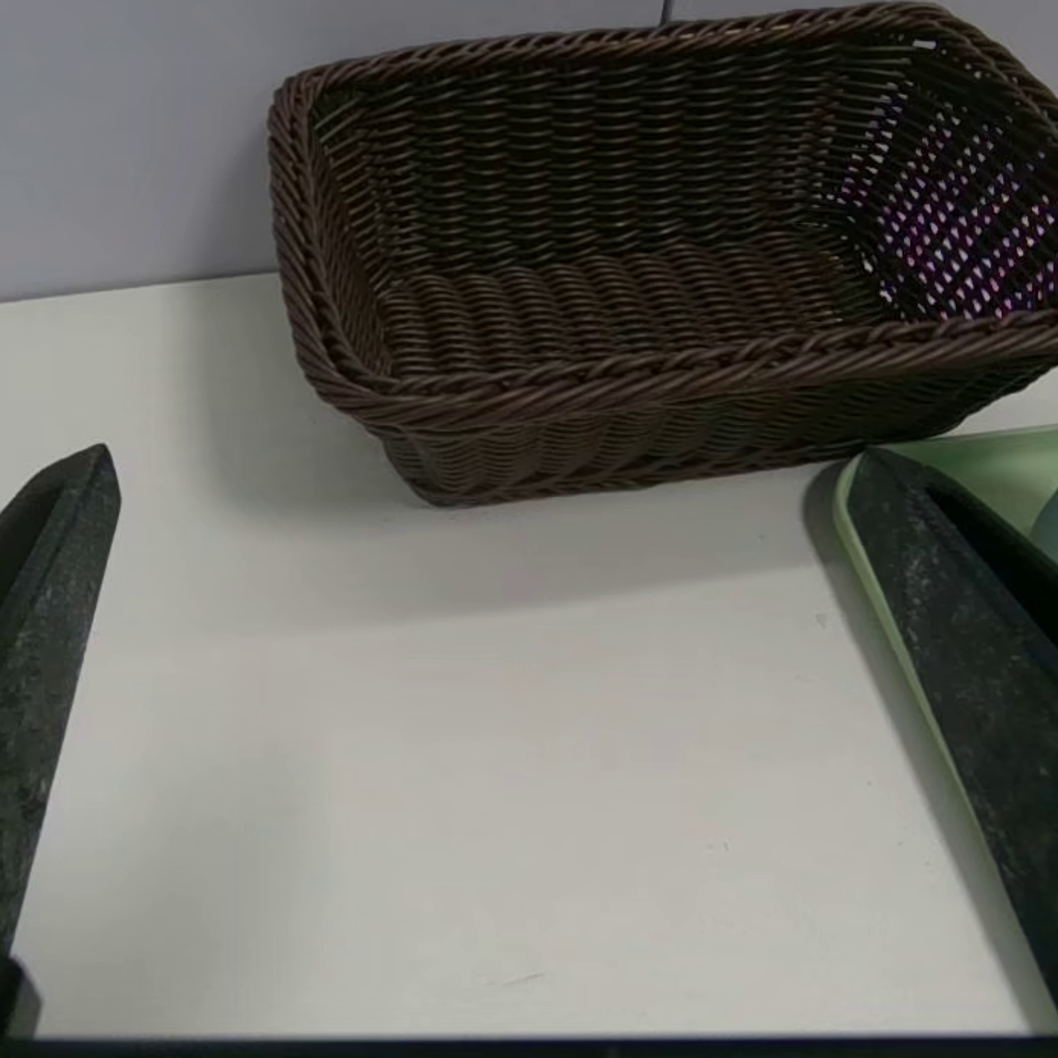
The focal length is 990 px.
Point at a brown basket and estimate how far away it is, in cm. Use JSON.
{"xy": [680, 252], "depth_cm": 46.7}
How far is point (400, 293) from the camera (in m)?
0.458
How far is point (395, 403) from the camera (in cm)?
29.8
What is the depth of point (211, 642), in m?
0.362
